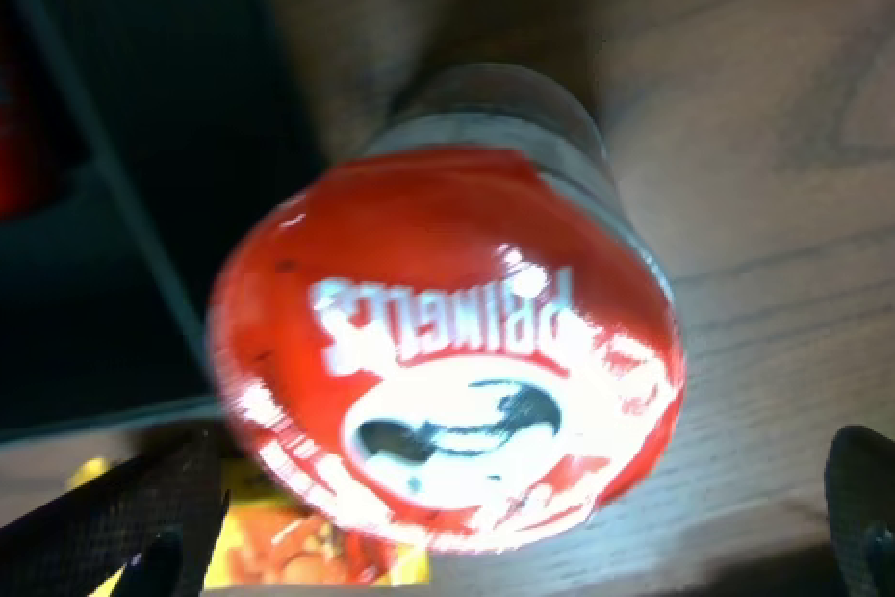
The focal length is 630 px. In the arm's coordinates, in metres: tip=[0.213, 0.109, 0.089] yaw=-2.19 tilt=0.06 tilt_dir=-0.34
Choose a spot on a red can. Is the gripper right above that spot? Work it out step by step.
Red can: at (447, 353)
Where the gripper would land: (514, 476)
Error right in the picture ≈ -0.009 m
Error up in the picture ≈ 0.024 m
Picture right, in the arm's axes = (cos(yaw), sin(yaw)) = (cos(-2.19), sin(-2.19)) = (-0.580, -0.814)
Picture up, in the arm's axes = (-sin(yaw), cos(yaw)) = (0.814, -0.580)
Move = error right × picture right + error up × picture up = -0.009 × (-0.580, -0.814) + 0.024 × (0.814, -0.580) = (0.025, -0.007) m
New position = tip + move = (0.213, 0.109) + (0.025, -0.007) = (0.238, 0.102) m
Length of the move = √(0.025² + (-0.007)²) = 0.026 m
Lined up (within 0.02 m)? 0.026 ≥ 0.02, so no
